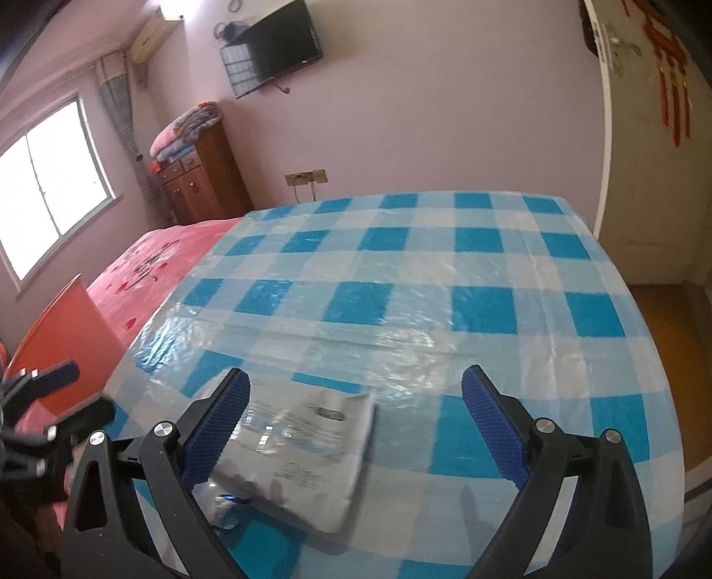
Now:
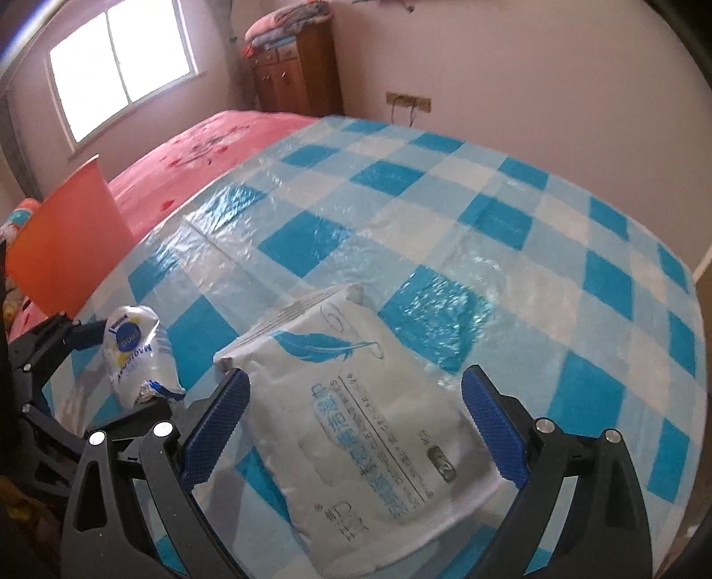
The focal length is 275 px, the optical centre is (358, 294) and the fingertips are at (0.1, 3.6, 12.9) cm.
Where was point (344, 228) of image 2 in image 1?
[287, 281]
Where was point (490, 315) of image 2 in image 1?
[392, 290]
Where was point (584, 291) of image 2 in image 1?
[456, 252]
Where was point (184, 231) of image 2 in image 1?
[172, 320]
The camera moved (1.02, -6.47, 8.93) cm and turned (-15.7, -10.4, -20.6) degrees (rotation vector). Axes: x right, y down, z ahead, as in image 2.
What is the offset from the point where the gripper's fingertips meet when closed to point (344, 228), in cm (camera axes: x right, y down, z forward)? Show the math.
Same point in image 1: (287, 281)
Lens distortion: small
Corrected for the turn = (287, 281) rotated by (15.7, 10.4, 20.6) degrees = (358, 189)
Disparity in y = 189 - 228 = -39 px
Pixels from centre = 189 - 294 = -105 px
Depth = (focal length * move down - pixels from centre * move ahead) / disparity = (275 * (-6.47) - (-105) * 8.93) / (-39) = (-1779.25 - (-937.65)) / (-39) = -841.6 / (-39) = 21.6 cm
Right of the camera = (x - centre x) * depth / focal length = (344 - 358) * 21.6 / 275 = -1.1 cm
Down from the camera = (y - centre y) * depth / focal length = (228 - 294) * 21.6 / 275 = -5.2 cm
Offset = (right, down, depth) - fingertips = (-1.1, -5.2, 21.6) - (0.1, 3.6, 12.9) = (-1.2, -8.8, 8.7) cm
Is that point where the fingertips would close? no
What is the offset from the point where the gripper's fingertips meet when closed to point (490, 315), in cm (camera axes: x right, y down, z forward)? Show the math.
Same point in image 1: (392, 290)
Lens distortion: small
Corrected for the turn = (392, 290) rotated by (15.7, 10.4, 20.6) degrees = (459, 235)
Disparity in y = 235 - 315 = -80 px
Pixels from centre = 235 - 294 = -59 px
Depth = (focal length * move down - pixels from centre * move ahead) / disparity = (275 * (-6.47) - (-59) * 8.93) / (-80) = (-1779.25 - (-526.87)) / (-80) = -1252.38 / (-80) = 15.7 cm
Right of the camera ~ 8.3 cm
Down from the camera ~ 1.2 cm
Offset = (right, down, depth) - fingertips = (8.3, 1.2, 15.7) - (0.1, 3.6, 12.9) = (8.2, -2.4, 2.8) cm
Is that point where the fingertips would close? no
